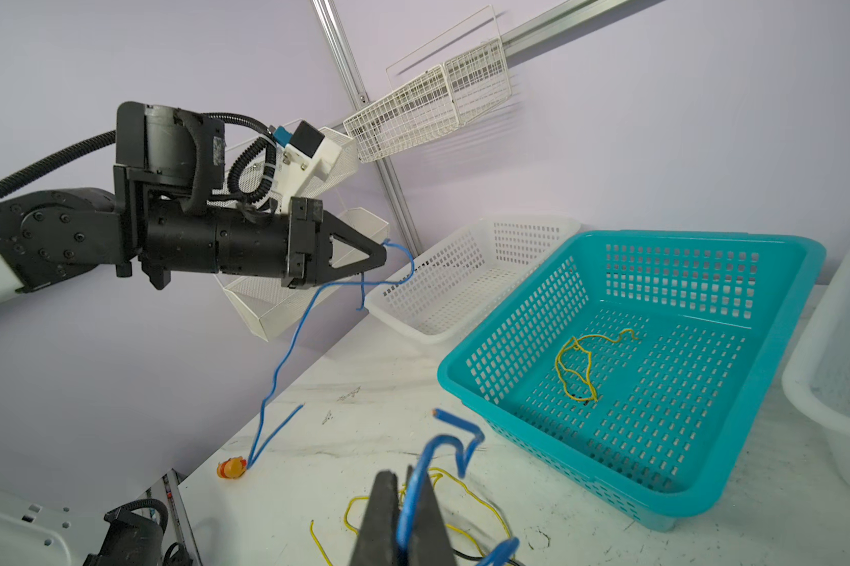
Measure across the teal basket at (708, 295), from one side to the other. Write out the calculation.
Physical size ≈ 28.6 cm
Edges: (543, 264), (760, 403)
Apparent size = √((760 - 543)² + (403 - 264)²) = 258 px
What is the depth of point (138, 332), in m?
0.600
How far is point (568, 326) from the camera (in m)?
0.525
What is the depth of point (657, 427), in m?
0.364
